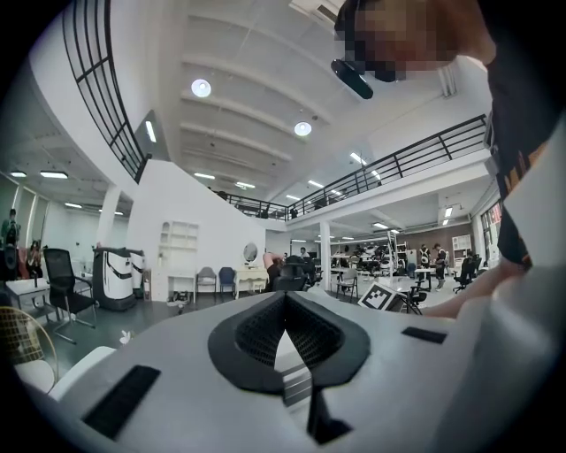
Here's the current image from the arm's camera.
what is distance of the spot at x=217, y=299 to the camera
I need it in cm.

Around 276.3 cm.

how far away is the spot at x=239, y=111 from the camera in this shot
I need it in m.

It's 3.191 m away.

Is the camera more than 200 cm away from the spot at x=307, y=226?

Yep

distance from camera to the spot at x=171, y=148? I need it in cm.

346.6 cm.

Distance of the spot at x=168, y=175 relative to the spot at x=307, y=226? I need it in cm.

Roughly 472.5 cm.

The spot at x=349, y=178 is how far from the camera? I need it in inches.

The spot at x=349, y=178 sits about 147.9 in away.

